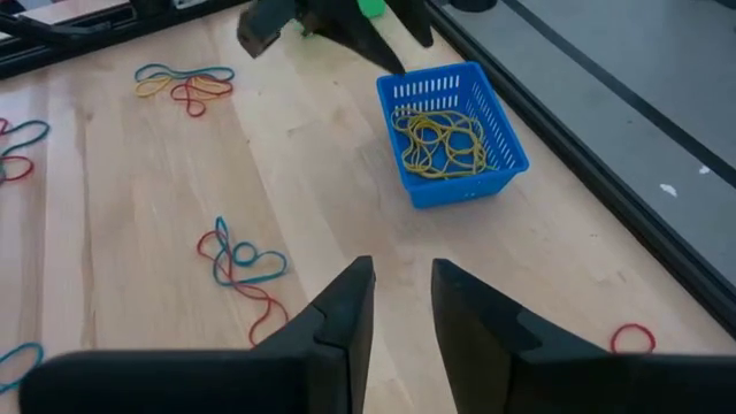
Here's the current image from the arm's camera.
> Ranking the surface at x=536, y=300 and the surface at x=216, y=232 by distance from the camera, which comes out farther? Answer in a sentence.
Checking the surface at x=536, y=300 against the surface at x=216, y=232, the farther from the camera turns out to be the surface at x=216, y=232.
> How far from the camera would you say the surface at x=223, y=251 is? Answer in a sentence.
The surface at x=223, y=251 sits 37.0 cm from the camera.
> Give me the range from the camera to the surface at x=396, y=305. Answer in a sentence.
The image puts the surface at x=396, y=305 at a depth of 33.0 cm.
